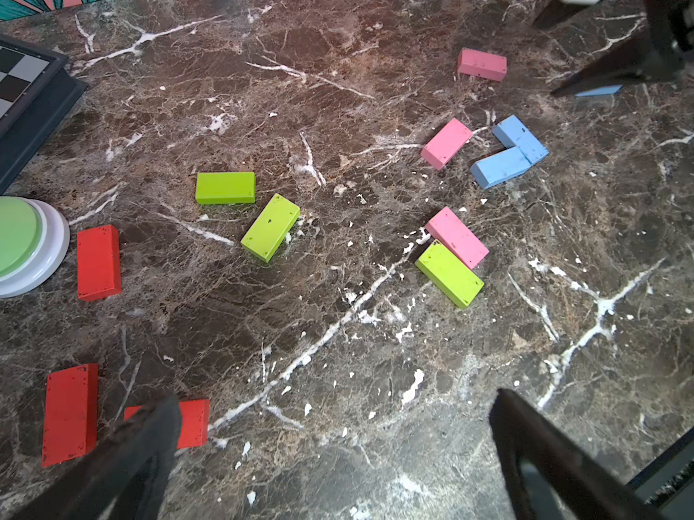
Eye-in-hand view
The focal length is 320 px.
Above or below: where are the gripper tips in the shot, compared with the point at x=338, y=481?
Above
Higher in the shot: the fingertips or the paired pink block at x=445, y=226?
The paired pink block at x=445, y=226
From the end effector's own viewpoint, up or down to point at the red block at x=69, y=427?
Down
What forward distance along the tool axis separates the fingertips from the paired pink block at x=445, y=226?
23.2 cm
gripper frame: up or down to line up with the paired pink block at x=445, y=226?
Down
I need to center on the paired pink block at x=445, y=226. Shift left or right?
Right
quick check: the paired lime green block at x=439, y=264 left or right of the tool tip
Right
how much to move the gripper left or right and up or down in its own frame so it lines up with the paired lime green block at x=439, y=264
Right 10.3 cm, then down 8.6 cm
